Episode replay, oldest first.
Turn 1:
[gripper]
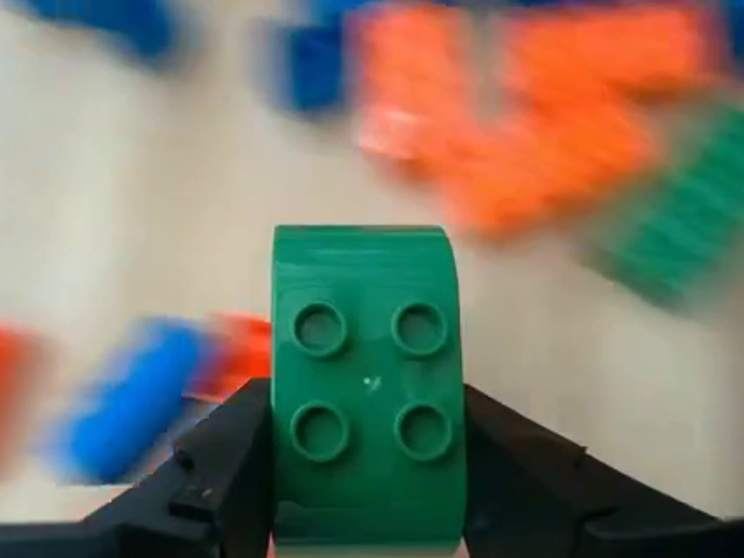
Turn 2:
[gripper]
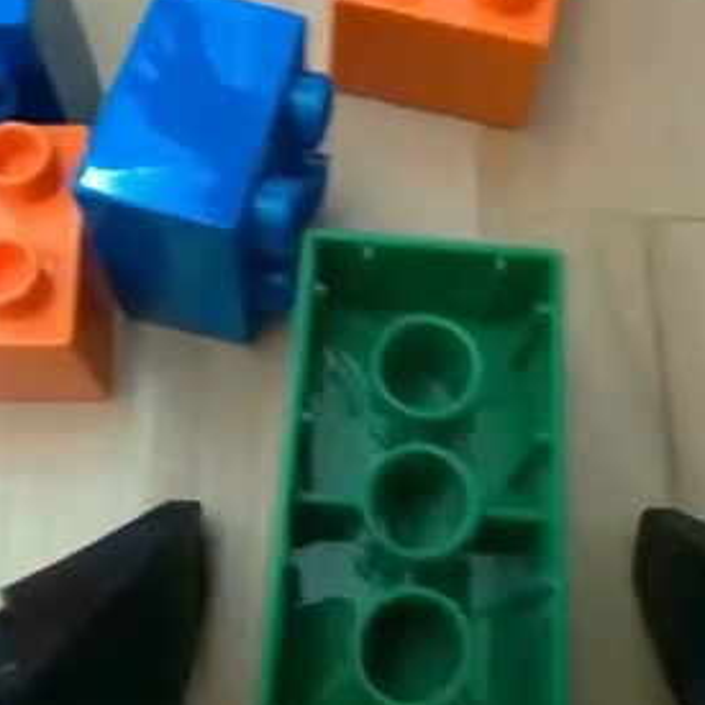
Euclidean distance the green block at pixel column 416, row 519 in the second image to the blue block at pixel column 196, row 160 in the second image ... 45 mm
